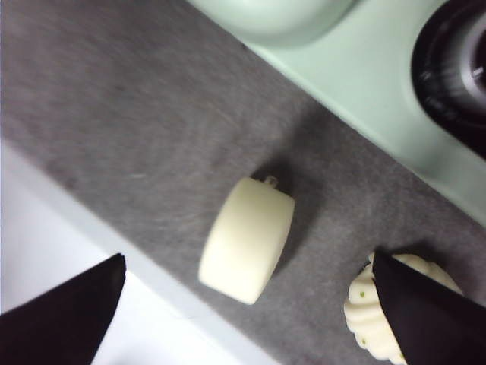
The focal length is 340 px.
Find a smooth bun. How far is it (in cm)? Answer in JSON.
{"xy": [248, 239], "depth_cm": 16.2}
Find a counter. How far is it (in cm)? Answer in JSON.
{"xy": [137, 114], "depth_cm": 20.4}
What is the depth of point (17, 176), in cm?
23.4
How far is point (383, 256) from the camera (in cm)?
11.5
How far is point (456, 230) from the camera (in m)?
0.177
